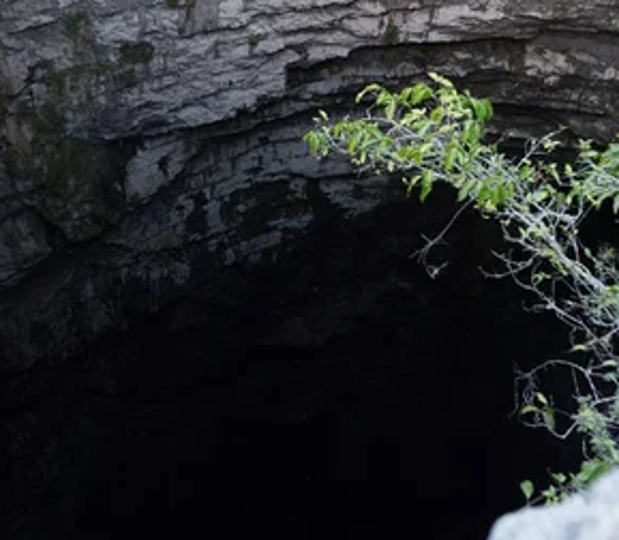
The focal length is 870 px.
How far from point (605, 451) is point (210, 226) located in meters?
6.83

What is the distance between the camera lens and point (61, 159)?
772 cm

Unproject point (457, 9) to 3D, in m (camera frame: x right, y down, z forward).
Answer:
(1.38, -2.43, 7.94)

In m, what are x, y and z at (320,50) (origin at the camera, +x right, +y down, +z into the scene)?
(0.10, -2.07, 8.09)

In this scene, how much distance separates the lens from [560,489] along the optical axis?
2.97m

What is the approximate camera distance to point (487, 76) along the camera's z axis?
860 cm

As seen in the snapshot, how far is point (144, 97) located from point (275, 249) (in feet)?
8.87

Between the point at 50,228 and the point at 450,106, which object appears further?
the point at 50,228

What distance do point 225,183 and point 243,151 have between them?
39cm

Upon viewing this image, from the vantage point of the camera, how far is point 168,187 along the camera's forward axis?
869 cm

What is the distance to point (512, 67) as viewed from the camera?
8.46 metres

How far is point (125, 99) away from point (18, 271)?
190 cm

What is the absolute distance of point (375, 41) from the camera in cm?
813

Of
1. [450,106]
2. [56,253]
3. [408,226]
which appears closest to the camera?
[450,106]

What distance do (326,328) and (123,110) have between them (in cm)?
387

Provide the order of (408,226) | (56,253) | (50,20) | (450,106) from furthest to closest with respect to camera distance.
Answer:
(408,226) → (56,253) → (50,20) → (450,106)

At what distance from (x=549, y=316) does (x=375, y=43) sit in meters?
3.41

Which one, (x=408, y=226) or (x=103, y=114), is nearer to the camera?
(x=103, y=114)

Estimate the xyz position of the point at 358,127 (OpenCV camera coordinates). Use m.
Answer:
(0.19, -0.54, 3.27)

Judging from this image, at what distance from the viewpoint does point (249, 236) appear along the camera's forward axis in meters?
9.62

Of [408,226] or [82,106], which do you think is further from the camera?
[408,226]

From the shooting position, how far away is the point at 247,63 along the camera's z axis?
7932 mm

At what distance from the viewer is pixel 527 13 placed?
7.89 m
